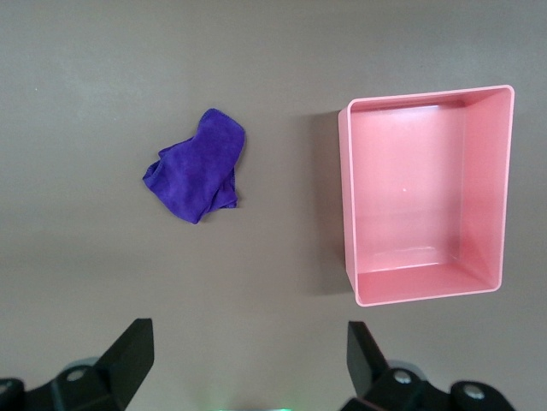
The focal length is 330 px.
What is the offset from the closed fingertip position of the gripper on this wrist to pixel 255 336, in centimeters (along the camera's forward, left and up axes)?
(48.5, 3.0, -19.4)

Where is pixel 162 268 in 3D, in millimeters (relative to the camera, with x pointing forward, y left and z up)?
(608, 208, -113)

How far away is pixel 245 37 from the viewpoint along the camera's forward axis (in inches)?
20.64

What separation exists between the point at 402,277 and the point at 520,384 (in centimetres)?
40.3

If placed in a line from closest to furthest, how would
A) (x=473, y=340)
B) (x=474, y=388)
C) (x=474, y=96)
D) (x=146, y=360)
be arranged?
1. (x=474, y=388)
2. (x=146, y=360)
3. (x=474, y=96)
4. (x=473, y=340)

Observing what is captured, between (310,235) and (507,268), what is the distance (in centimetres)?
39.4

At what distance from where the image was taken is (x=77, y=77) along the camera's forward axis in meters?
0.527

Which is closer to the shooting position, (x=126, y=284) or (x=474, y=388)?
(x=474, y=388)

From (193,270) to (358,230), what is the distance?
1.024 ft

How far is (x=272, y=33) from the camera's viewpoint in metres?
0.525

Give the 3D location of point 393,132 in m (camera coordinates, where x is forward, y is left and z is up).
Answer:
(0.567, -0.203, 0.128)

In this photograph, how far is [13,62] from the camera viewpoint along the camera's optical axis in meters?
0.518

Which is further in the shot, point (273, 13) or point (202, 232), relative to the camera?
point (202, 232)

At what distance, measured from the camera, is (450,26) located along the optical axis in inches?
21.01

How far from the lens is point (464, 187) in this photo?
23.37 inches

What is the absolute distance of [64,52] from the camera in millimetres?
518

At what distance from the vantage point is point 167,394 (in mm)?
672

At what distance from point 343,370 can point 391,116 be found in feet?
1.664

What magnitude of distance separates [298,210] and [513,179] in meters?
0.396

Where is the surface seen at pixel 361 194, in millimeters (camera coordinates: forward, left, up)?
(589, -154, 21)

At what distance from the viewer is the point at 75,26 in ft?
1.672

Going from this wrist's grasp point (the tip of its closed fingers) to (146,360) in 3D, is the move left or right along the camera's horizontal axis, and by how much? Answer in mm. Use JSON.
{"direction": "left", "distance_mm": 45}

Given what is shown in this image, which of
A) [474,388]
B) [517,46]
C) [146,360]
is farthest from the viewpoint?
[517,46]

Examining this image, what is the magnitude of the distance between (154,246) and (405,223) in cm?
46.0

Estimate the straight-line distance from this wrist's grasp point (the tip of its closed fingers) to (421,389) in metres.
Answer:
0.085

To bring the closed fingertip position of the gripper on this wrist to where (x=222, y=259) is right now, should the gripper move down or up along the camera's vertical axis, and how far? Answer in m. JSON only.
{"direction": "down", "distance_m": 0.038}

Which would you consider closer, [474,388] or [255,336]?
[474,388]
